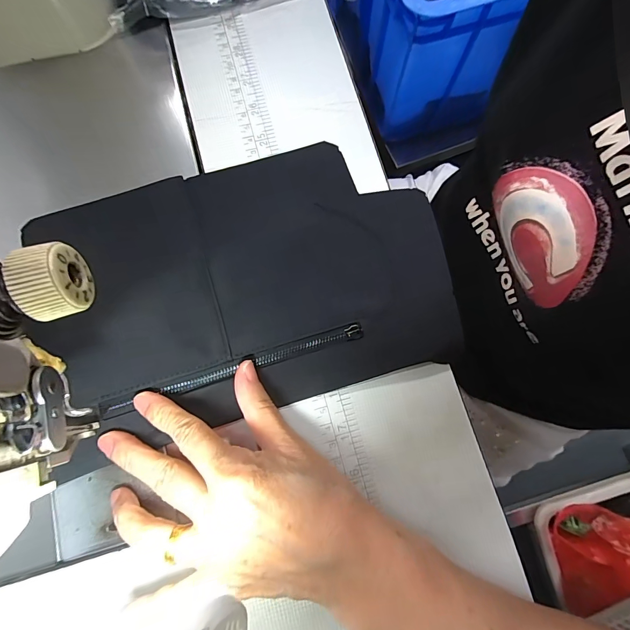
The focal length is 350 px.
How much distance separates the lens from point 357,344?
8.47 inches

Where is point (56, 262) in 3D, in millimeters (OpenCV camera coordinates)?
(-66, -13, 91)

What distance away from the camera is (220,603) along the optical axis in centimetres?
9.5

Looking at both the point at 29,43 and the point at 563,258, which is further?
the point at 29,43

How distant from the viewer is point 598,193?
177mm

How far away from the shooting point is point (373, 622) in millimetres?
155

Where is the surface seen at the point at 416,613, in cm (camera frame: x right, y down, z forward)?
(4.4, 12.9, 15.2)

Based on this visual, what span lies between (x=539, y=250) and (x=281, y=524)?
19.5 cm

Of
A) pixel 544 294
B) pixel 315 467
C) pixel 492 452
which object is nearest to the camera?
pixel 315 467

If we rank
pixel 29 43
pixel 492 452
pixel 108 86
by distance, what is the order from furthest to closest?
pixel 492 452
pixel 108 86
pixel 29 43

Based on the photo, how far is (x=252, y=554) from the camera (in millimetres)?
158

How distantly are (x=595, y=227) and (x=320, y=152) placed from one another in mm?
168

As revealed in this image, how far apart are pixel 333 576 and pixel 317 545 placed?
1.4 cm

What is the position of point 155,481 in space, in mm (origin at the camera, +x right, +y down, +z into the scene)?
(-82, 85, 181)

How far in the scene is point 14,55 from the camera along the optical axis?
24.6 centimetres

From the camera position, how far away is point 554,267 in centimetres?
19.1

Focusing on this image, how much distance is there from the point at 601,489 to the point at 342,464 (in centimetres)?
84.0

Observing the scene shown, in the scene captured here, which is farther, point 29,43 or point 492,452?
point 492,452

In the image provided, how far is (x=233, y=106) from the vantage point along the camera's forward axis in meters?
0.252

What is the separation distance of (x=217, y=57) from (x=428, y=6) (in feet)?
0.744

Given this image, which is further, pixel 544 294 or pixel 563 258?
pixel 544 294

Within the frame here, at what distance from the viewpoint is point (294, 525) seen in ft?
0.520

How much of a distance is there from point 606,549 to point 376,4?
37.57 inches
